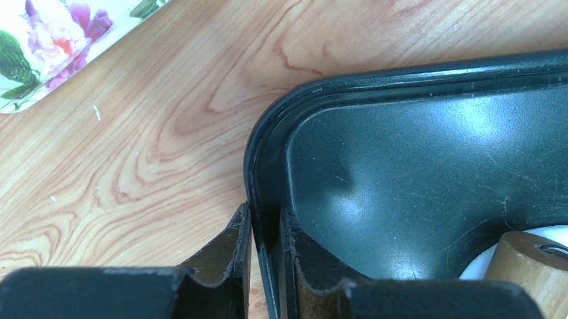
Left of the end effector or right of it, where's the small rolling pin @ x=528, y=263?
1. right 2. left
1
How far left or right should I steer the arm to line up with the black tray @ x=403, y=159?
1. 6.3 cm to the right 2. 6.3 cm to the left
1
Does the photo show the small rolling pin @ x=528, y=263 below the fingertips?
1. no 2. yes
2
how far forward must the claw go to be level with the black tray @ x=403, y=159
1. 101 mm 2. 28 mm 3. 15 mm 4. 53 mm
3
